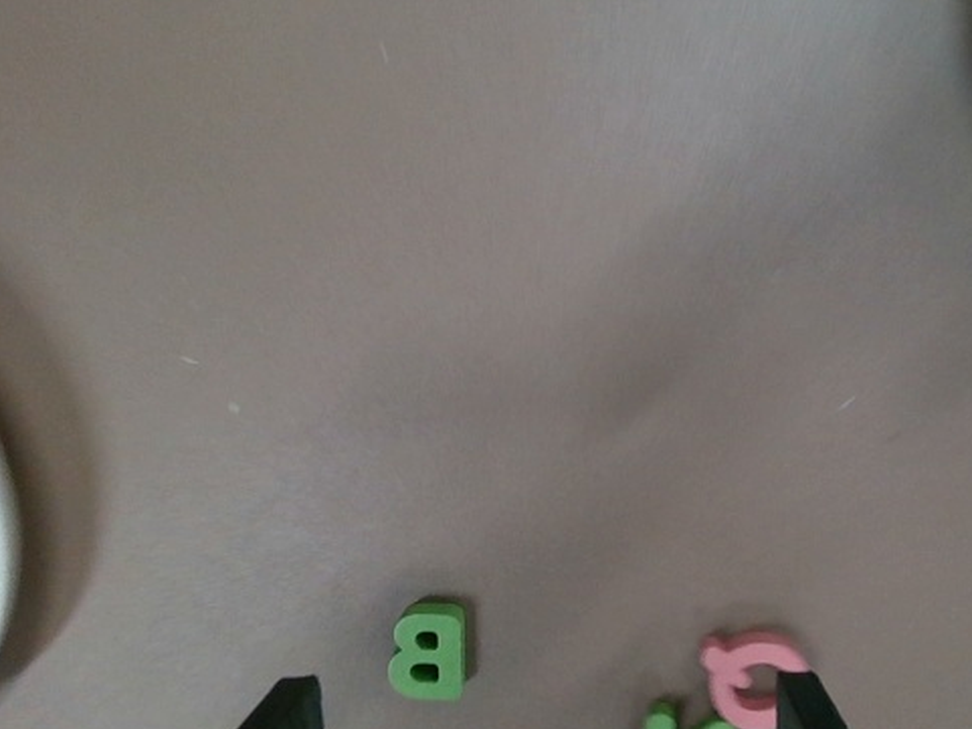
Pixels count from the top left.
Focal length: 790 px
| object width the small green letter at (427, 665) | 2 cm |
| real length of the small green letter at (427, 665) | 3 cm |
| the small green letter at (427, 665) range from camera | 27 cm |
